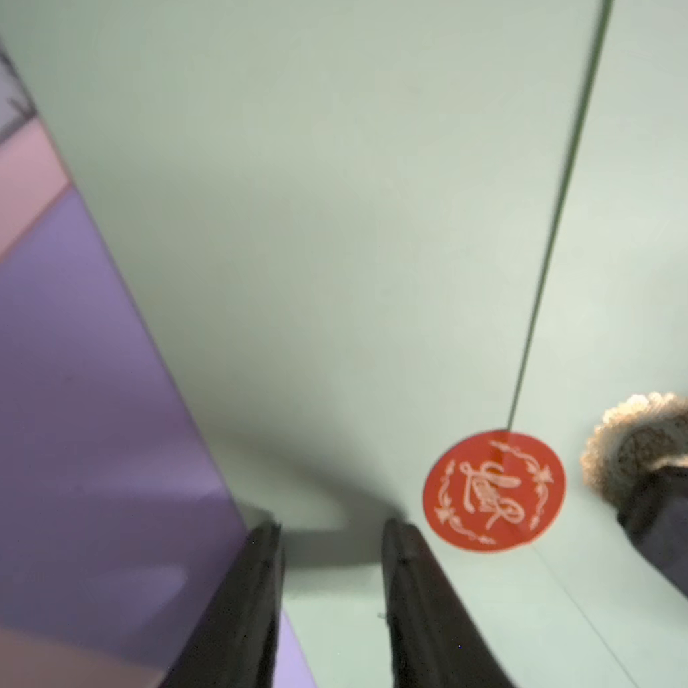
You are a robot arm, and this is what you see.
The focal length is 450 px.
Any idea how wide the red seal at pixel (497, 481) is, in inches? About 1.2 inches
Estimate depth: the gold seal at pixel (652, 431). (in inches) About 3.6 inches
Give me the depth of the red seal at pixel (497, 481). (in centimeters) About 9.2 centimeters
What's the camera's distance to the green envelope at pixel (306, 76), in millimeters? About 66 millimeters
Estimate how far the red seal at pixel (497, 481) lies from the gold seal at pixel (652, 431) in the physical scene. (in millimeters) About 34 millimeters
